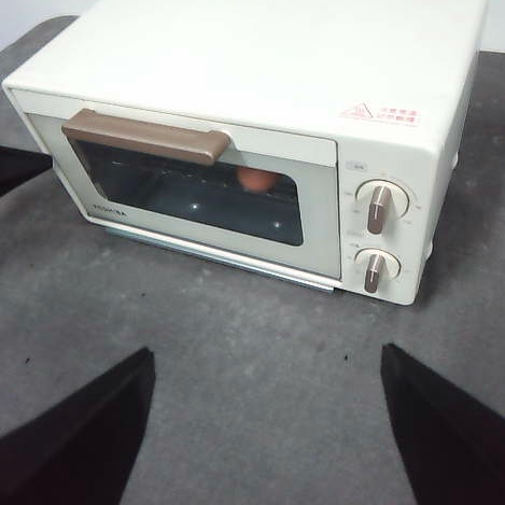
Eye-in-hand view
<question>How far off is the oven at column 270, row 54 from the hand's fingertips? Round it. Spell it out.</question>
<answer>Twelve inches</answer>
